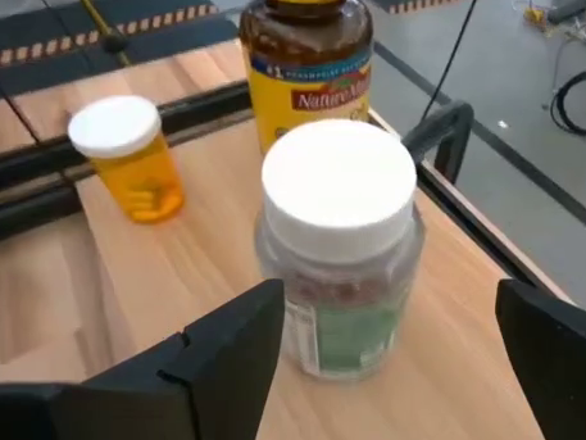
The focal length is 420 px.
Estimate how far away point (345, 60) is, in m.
0.212
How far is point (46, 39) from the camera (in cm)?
205.2
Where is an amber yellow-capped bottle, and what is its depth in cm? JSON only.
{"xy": [305, 60], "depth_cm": 20.6}
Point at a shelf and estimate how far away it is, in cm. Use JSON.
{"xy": [37, 309], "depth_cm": 26.9}
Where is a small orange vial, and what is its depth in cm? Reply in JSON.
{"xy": [132, 157], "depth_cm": 22.1}
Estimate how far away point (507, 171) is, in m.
1.566
